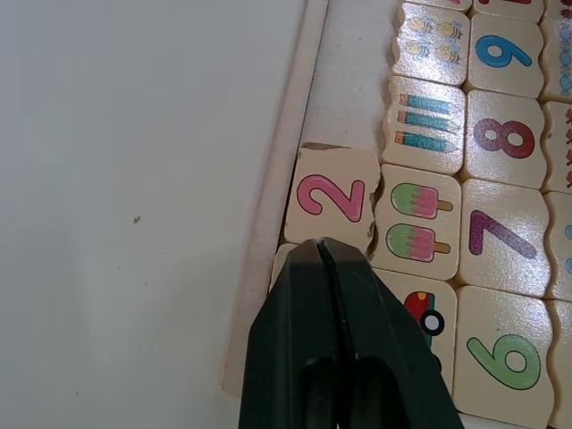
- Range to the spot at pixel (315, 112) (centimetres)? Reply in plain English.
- The range from the camera to the spot at pixel (315, 112) is 12.8 centimeters.
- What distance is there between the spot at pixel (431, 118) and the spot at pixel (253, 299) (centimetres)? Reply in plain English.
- A string stretched from the spot at pixel (431, 118) to the spot at pixel (253, 299) would measure 8.7 centimeters.
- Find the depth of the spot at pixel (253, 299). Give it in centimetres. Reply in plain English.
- The depth of the spot at pixel (253, 299) is 10.6 centimeters.
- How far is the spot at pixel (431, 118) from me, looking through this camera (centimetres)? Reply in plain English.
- The spot at pixel (431, 118) appears at a camera distance of 12.3 centimeters.
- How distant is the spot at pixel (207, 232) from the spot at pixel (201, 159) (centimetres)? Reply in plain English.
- Measured point to point, the spot at pixel (201, 159) and the spot at pixel (207, 232) are 2.7 centimeters apart.
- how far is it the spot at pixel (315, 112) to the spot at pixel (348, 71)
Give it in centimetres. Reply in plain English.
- The distance from the spot at pixel (315, 112) to the spot at pixel (348, 71) is 2.2 centimeters.
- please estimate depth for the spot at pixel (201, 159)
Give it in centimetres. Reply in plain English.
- The spot at pixel (201, 159) appears at a camera distance of 12.3 centimeters.
